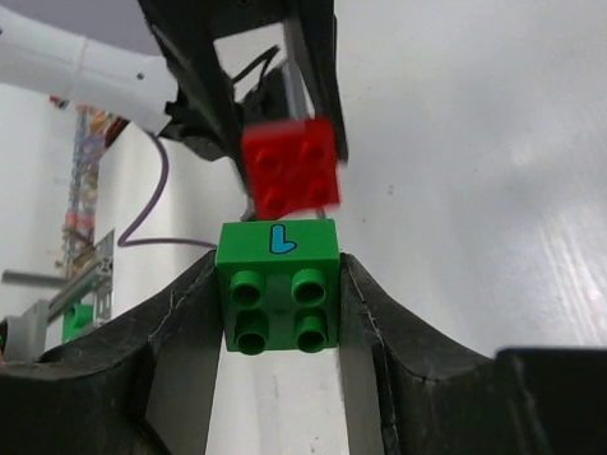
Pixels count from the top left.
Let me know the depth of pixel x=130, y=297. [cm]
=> 83.1cm
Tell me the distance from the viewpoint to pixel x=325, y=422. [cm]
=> 45.4cm
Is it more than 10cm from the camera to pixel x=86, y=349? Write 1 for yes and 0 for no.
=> 0
